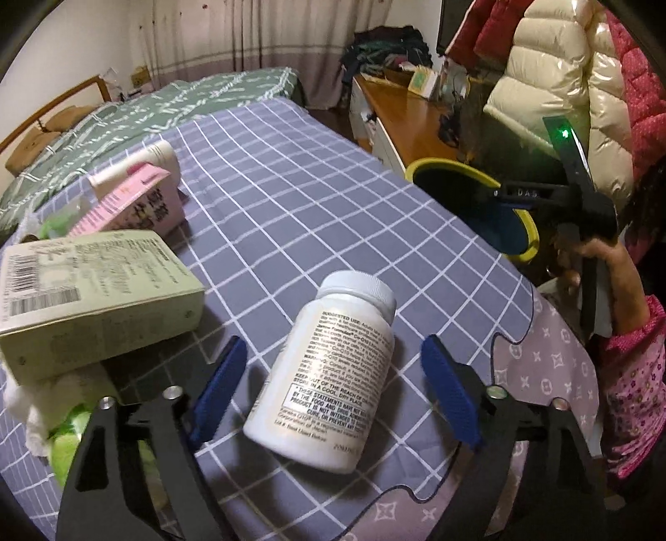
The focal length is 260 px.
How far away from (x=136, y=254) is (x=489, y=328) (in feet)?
0.73

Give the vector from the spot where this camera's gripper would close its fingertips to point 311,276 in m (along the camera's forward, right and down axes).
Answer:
(0.029, -0.012, -0.033)

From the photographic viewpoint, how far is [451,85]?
1120 mm

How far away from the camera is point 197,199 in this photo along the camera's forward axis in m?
0.20

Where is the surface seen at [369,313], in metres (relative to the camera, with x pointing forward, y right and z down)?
(0.099, 0.015, 0.015)

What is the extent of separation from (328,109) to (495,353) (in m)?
2.88

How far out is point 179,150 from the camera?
249mm

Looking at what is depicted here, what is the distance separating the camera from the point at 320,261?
0.17 m

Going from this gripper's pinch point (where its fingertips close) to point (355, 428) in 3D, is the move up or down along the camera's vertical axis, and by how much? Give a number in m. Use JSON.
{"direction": "down", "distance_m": 0.018}

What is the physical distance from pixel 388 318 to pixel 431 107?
55.56 inches

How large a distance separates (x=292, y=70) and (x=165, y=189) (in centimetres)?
198.3

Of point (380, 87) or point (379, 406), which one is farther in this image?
point (380, 87)

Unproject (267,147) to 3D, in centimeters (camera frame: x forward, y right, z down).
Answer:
(25.7, -7.0, -14.2)

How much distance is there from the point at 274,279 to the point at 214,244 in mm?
57

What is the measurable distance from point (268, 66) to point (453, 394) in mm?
2955

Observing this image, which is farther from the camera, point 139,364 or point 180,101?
point 180,101

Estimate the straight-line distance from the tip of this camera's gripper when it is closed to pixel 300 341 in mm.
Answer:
41

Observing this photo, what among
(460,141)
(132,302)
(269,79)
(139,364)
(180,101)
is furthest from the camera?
(269,79)

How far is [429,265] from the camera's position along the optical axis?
174 millimetres

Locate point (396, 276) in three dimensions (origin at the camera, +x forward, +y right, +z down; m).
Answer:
(0.165, 0.044, 0.002)

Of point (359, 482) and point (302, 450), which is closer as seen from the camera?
point (302, 450)

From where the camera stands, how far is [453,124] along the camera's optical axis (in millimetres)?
779

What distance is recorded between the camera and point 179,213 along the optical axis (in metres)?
0.17

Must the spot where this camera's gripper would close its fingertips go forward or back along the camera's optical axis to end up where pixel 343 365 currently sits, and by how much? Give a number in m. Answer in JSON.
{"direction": "back", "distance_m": 0.046}

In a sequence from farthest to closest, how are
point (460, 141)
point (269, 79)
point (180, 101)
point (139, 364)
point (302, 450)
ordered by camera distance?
point (269, 79) > point (180, 101) > point (460, 141) > point (139, 364) > point (302, 450)

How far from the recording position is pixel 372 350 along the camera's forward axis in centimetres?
9.2

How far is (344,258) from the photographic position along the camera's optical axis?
171mm
